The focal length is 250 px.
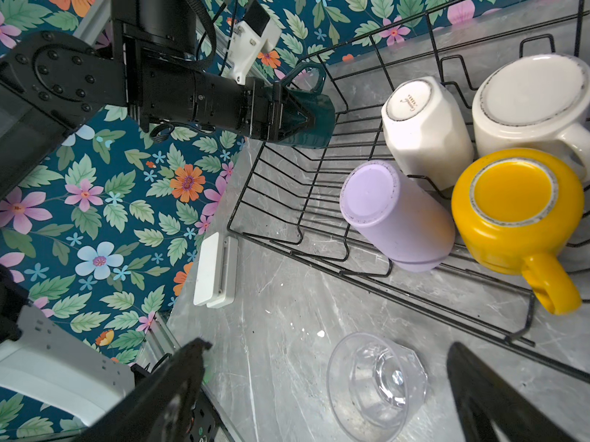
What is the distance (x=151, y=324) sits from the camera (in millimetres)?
755

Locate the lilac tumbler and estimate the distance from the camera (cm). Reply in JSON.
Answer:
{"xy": [395, 218], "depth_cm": 19.7}

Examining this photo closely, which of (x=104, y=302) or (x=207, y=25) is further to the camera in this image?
(x=104, y=302)

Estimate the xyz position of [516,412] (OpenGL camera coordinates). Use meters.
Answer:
(0.056, -0.046, -0.058)

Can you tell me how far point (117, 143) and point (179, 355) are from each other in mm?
722

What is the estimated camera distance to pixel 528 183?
0.514 feet

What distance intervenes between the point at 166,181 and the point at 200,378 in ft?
2.376

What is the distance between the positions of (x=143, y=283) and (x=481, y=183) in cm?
81.2

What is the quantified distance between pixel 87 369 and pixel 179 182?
1.611 ft

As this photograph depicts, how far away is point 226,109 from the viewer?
302mm

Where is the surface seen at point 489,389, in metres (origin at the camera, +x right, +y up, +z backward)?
(0.055, -0.045, -0.066)

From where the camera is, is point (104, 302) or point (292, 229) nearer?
point (292, 229)

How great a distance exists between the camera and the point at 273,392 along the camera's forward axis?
402mm

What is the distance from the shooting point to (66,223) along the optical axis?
62.4cm

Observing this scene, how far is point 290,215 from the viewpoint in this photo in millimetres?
513

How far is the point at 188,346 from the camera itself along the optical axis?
0.094 m

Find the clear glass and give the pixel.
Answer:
[376, 382]

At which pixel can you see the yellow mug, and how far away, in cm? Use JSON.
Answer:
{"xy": [514, 214], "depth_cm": 15.7}

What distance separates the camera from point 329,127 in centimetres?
37.6

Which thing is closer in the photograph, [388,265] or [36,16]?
[388,265]
